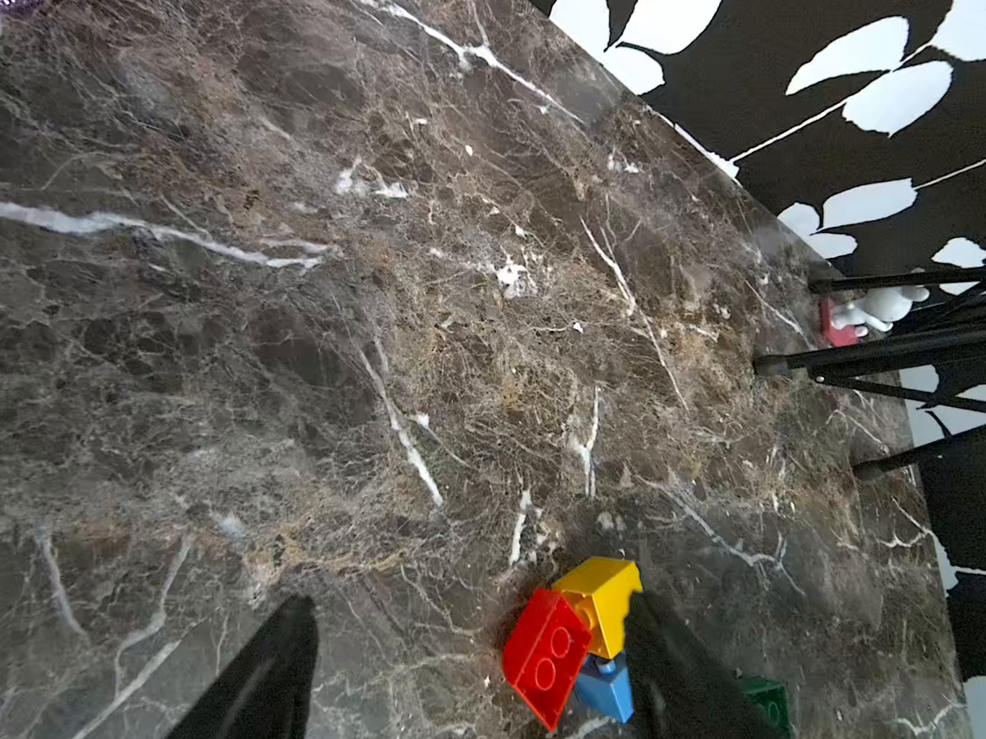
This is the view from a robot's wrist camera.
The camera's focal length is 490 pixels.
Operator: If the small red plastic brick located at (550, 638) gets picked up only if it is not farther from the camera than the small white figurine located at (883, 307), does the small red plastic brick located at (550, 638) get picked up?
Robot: Yes
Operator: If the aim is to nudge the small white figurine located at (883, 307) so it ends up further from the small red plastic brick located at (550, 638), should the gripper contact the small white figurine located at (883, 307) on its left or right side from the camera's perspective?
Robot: Left
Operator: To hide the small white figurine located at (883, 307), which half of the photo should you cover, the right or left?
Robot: Right
